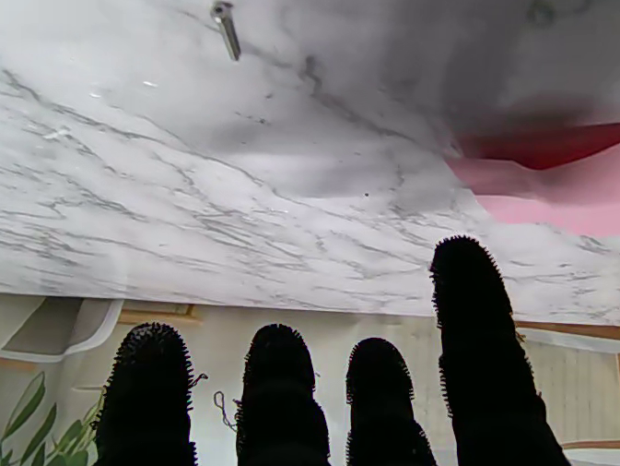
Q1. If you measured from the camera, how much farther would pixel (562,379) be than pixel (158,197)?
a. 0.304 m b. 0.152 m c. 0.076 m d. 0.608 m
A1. a

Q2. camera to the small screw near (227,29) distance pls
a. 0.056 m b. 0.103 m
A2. b

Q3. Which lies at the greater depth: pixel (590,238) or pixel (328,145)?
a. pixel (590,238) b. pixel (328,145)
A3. a

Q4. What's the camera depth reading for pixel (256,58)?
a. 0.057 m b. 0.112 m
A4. b

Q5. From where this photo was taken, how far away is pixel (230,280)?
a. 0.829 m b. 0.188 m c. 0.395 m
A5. c

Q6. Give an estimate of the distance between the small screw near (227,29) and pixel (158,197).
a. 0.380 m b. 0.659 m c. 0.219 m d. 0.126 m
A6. d

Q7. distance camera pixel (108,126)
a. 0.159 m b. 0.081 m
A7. a

